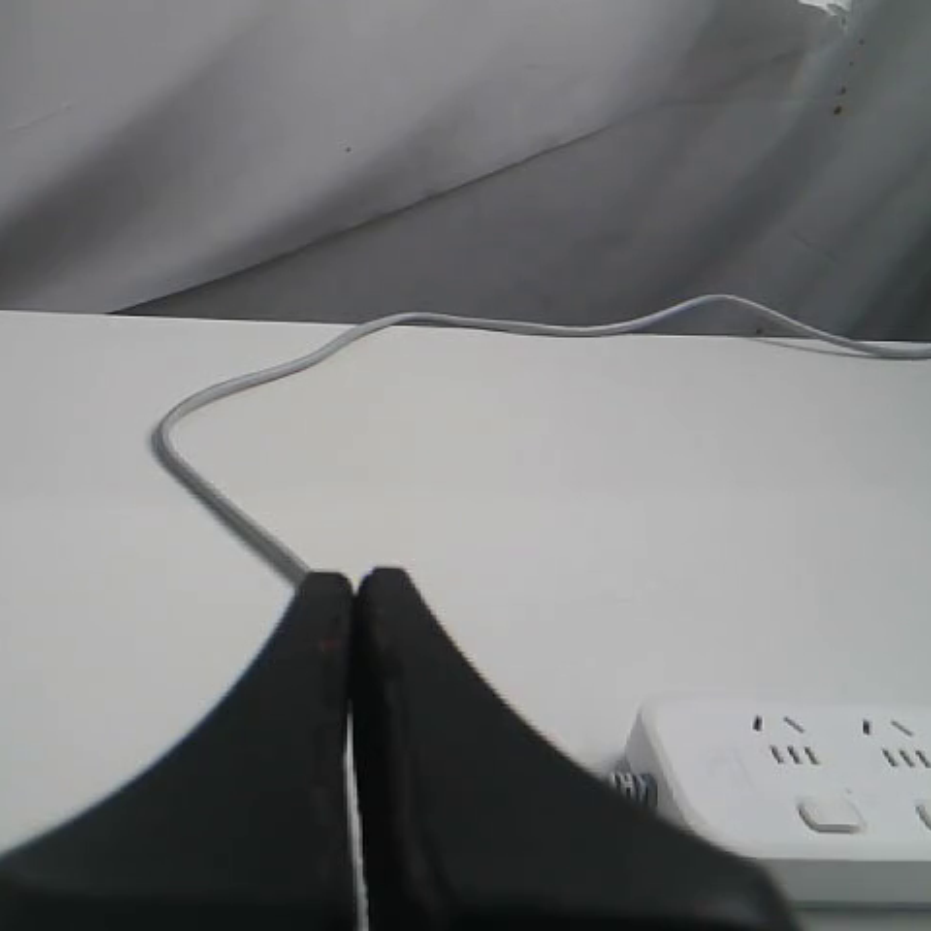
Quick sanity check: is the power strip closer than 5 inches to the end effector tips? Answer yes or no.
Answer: no
